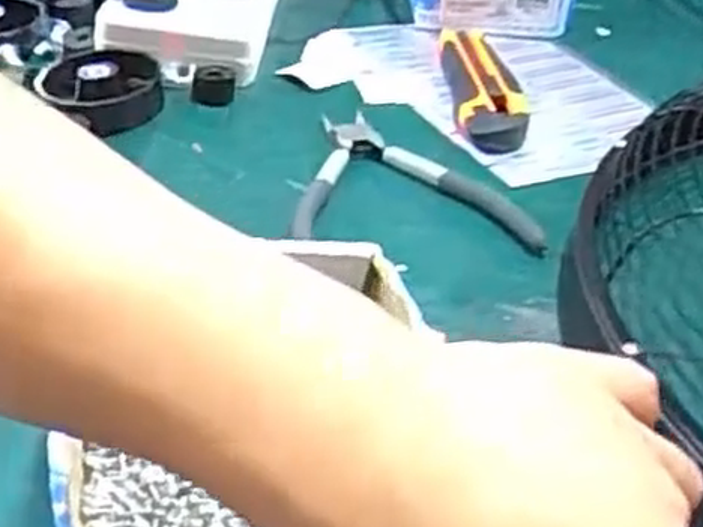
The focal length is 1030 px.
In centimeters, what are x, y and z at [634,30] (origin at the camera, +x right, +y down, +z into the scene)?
(19.9, -16.4, 72.3)

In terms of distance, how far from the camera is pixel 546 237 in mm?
491

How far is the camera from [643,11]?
73.7 cm

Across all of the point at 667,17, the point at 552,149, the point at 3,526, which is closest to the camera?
the point at 3,526

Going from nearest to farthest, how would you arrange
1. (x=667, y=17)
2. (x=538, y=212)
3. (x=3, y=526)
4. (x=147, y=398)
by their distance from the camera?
(x=147, y=398) < (x=3, y=526) < (x=538, y=212) < (x=667, y=17)

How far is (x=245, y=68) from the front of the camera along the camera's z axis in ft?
1.92

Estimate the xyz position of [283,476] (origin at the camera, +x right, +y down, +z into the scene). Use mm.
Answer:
(-12, 38, 185)

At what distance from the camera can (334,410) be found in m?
0.18

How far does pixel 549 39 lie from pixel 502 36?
31 mm

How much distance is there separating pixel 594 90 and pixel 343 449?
1.634 ft

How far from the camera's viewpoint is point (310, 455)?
18.4 cm

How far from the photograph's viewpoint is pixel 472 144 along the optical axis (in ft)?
1.85

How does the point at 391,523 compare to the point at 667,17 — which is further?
the point at 667,17

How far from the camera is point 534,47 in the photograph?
26.91 inches

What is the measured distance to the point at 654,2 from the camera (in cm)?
74.3

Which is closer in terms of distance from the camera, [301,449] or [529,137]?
[301,449]

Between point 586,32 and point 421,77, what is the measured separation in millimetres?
154

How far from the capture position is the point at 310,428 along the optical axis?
0.18 meters

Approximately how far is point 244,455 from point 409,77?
0.48 metres

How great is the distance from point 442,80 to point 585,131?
0.09m

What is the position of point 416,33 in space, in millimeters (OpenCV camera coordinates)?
(44, -154, 683)

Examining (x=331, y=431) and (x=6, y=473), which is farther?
(x=6, y=473)
